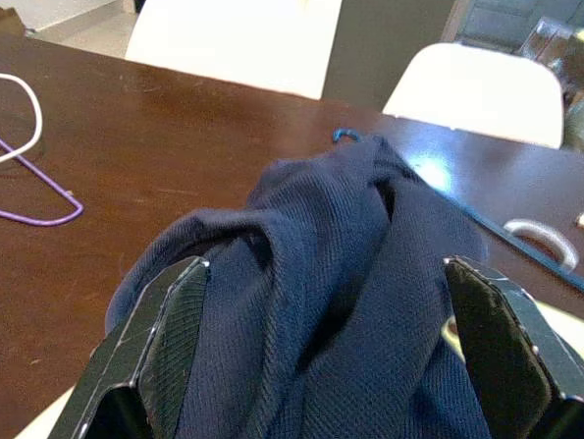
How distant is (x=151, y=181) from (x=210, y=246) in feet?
0.793

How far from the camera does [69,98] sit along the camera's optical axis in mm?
442

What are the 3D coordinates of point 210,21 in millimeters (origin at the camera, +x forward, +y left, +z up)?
(621, 128, 311)

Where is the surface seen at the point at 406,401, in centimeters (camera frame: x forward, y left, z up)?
(9.2, -2.7, -4.2)

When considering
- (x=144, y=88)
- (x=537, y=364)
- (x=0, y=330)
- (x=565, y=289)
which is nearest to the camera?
(x=537, y=364)

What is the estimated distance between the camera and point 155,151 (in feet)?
1.275

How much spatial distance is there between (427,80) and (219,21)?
1.127 ft

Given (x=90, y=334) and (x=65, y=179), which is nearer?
(x=90, y=334)

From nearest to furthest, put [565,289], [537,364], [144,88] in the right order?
[537,364] → [565,289] → [144,88]

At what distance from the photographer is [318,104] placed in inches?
21.08

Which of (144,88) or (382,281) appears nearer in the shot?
(382,281)

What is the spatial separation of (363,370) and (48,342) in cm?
20.9

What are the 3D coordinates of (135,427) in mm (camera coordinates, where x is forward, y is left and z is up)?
(69, 28, -37)

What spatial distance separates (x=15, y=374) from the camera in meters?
0.212

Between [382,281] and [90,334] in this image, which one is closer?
[382,281]

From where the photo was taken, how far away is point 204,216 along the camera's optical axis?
0.140m

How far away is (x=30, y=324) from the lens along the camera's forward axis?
234 millimetres

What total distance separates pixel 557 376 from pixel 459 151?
1.509 feet

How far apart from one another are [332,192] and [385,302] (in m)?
0.040

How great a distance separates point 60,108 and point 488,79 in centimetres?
62.8

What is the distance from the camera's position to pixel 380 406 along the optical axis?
91 millimetres

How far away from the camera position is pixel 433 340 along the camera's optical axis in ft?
0.324

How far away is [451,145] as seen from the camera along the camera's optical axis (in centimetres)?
49.5
